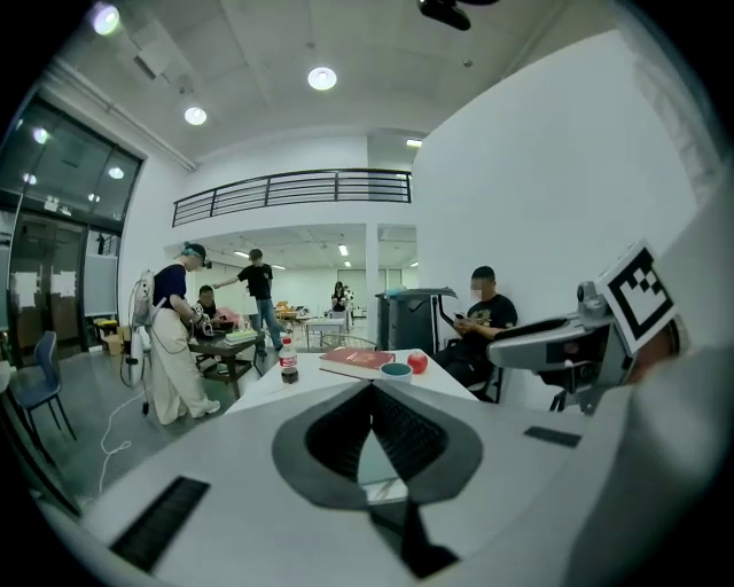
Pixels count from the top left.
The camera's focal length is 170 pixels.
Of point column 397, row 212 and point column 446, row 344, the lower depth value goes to point column 446, row 344.
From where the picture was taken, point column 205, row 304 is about 1.90 meters away.
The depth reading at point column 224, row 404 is 1.14 meters.
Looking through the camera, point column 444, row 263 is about 2.15 meters away.
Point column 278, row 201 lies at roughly 3.14 meters from the camera.
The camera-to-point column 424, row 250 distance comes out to 2.75 meters.
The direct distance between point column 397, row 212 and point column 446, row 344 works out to 2.58 meters.
